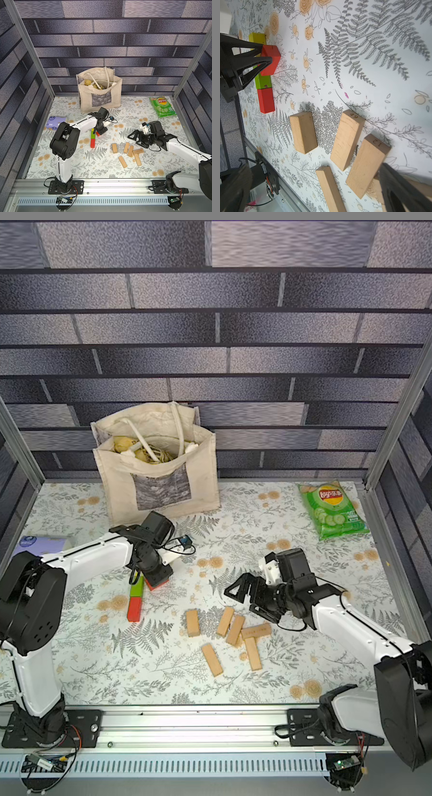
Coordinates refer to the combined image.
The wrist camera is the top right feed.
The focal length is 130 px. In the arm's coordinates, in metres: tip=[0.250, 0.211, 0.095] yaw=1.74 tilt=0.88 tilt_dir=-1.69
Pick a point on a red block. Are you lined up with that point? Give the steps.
Red block: at (275, 64)
Going straight down, the gripper lands at: (370, 131)
Gap right in the image ≈ -0.216 m
Gap up in the image ≈ 0.064 m
Image right, in the arm's axes = (cos(yaw), sin(yaw)) = (cos(1.74), sin(1.74)) = (-0.168, 0.986)
Image up, in the arm's axes = (-sin(yaw), cos(yaw)) = (-0.986, -0.168)
Move = gap right × image right + gap up × image up = -0.216 × (-0.168, 0.986) + 0.064 × (-0.986, -0.168) = (-0.027, -0.224) m
Target = tip + move = (0.250, 0.211) + (-0.027, -0.224) = (0.223, -0.013) m
Length of the move = √((-0.027)² + (-0.224)²) = 0.226 m
Lined up (within 0.02 m)? 0.226 ≥ 0.02, so no
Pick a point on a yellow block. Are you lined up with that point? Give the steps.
Yellow block: at (256, 37)
Going straight down, the gripper lands at: (370, 131)
Gap right in the image ≈ -0.268 m
Gap up in the image ≈ 0.120 m
Image right, in the arm's axes = (cos(yaw), sin(yaw)) = (cos(1.74), sin(1.74)) = (-0.168, 0.986)
Image up, in the arm's axes = (-sin(yaw), cos(yaw)) = (-0.986, -0.168)
Move = gap right × image right + gap up × image up = -0.268 × (-0.168, 0.986) + 0.120 × (-0.986, -0.168) = (-0.073, -0.284) m
Target = tip + move = (0.250, 0.211) + (-0.073, -0.284) = (0.177, -0.073) m
Length of the move = √((-0.073)² + (-0.284)²) = 0.293 m
Lined up (within 0.02 m)? 0.293 ≥ 0.02, so no
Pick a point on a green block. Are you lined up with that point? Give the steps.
Green block: at (262, 82)
Going straight down, the gripper lands at: (370, 131)
Gap right in the image ≈ -0.259 m
Gap up in the image ≈ 0.025 m
Image right, in the arm's axes = (cos(yaw), sin(yaw)) = (cos(1.74), sin(1.74)) = (-0.168, 0.986)
Image up, in the arm's axes = (-sin(yaw), cos(yaw)) = (-0.986, -0.168)
Move = gap right × image right + gap up × image up = -0.259 × (-0.168, 0.986) + 0.025 × (-0.986, -0.168) = (0.019, -0.260) m
Target = tip + move = (0.250, 0.211) + (0.019, -0.260) = (0.269, -0.049) m
Length of the move = √(0.019² + (-0.260)²) = 0.261 m
Lined up (within 0.02 m)? 0.261 ≥ 0.02, so no
